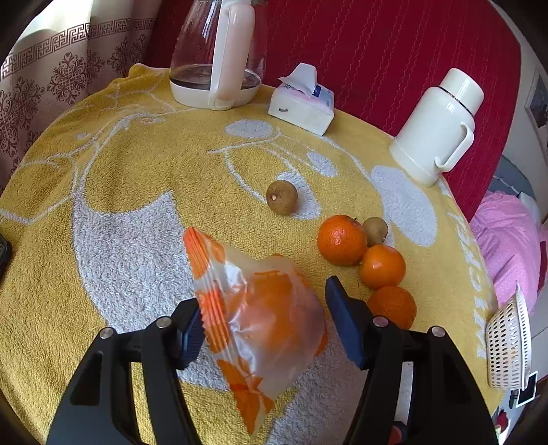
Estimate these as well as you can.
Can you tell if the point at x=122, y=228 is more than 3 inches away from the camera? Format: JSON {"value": true}
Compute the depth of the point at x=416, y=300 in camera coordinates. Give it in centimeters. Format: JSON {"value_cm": 16}
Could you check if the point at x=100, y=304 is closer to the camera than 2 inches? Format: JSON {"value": false}
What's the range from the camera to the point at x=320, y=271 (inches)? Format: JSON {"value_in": 6}
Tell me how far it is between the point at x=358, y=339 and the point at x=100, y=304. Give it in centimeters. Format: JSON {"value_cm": 14}
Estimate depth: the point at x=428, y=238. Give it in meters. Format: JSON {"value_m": 0.22}
